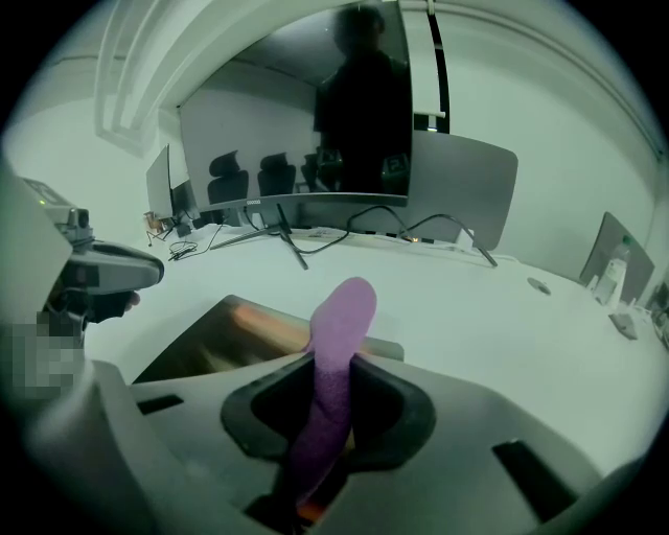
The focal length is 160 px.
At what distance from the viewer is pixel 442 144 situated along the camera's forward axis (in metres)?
0.23

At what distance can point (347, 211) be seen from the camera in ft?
1.28

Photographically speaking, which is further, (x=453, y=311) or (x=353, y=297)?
(x=453, y=311)

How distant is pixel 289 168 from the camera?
245 millimetres

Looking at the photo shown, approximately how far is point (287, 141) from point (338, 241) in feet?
0.76

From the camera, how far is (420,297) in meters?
0.20

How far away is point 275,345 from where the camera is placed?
0.14 metres

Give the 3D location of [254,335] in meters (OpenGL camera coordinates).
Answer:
(-0.083, -0.066, -0.148)

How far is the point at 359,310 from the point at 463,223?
359 mm

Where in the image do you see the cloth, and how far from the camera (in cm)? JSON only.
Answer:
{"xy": [345, 319], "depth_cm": 10.4}

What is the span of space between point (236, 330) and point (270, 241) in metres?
0.29

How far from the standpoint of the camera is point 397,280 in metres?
0.23

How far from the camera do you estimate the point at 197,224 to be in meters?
0.50

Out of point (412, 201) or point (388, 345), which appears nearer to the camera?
point (388, 345)

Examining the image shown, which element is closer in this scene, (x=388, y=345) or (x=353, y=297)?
(x=353, y=297)

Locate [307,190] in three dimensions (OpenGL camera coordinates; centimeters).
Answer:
(-4.7, 14.3, -25.6)

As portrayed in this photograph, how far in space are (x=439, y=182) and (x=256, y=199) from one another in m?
0.39

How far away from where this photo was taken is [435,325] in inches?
6.16
